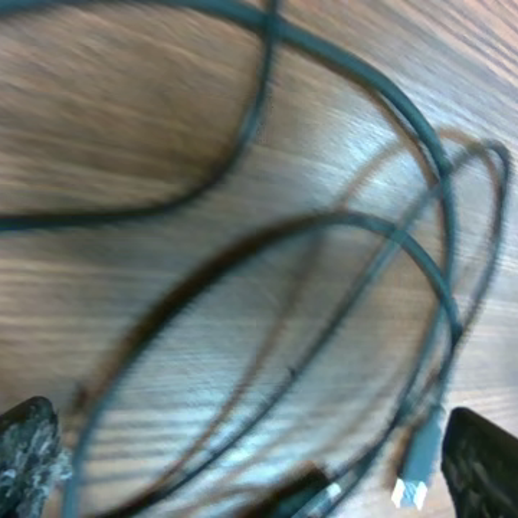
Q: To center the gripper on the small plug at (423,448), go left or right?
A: right
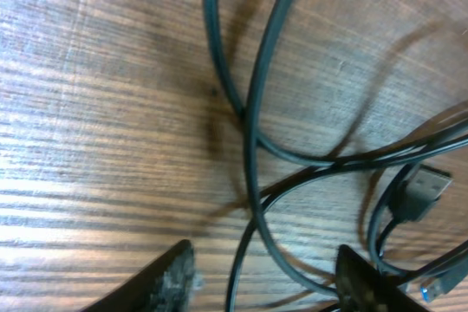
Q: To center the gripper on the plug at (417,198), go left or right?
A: right
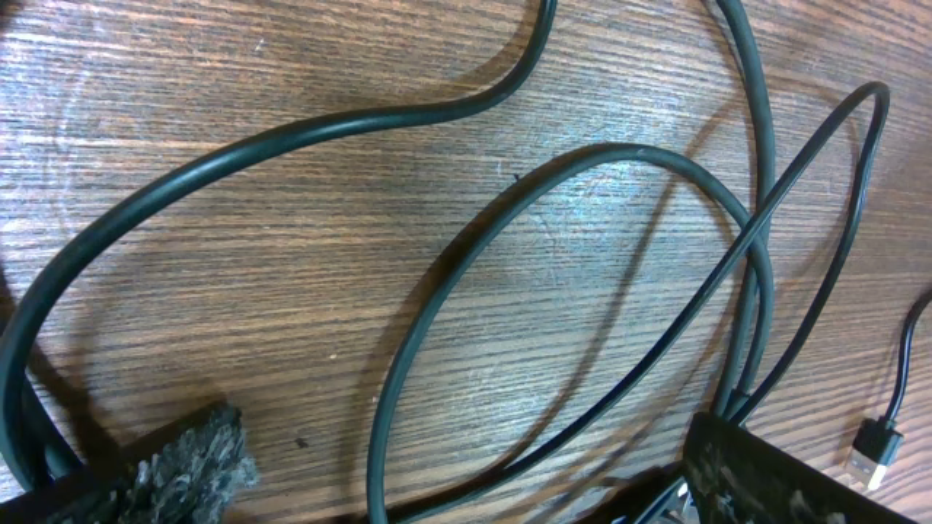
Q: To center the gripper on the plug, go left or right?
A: right
